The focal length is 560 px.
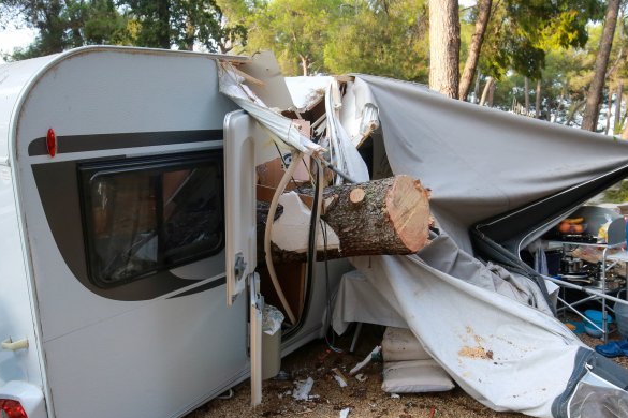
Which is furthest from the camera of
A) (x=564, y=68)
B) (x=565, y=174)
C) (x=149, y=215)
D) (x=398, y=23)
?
(x=564, y=68)

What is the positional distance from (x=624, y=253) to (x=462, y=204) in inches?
77.3

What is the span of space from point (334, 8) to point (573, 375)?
96.7 ft

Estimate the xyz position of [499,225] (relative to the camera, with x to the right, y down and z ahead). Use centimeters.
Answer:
(170, 16, 523)

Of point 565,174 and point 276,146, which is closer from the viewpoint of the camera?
point 276,146

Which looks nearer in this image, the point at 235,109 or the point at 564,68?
the point at 235,109

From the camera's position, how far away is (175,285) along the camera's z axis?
10.7 ft

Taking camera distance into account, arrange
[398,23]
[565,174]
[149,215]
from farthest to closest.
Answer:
1. [398,23]
2. [565,174]
3. [149,215]

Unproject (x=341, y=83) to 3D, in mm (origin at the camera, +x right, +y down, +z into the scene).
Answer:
(260, -1193, 5359)

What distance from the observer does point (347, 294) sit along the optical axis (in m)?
4.48

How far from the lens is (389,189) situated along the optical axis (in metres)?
3.54

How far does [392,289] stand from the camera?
160 inches

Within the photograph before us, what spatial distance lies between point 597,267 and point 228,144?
4548 mm

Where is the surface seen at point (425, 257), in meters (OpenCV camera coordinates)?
(0.83, 0.37, 4.20)

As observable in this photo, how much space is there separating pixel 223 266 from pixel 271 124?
100cm

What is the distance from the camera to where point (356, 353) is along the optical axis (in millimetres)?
4755

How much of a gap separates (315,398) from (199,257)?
1.42 m

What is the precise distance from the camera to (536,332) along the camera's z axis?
3.68 m

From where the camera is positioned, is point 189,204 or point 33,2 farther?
point 33,2

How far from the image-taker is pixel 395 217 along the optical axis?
11.6ft

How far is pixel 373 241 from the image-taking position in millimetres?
3628

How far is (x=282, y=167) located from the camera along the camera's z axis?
174 inches

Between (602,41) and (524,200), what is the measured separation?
34.4ft
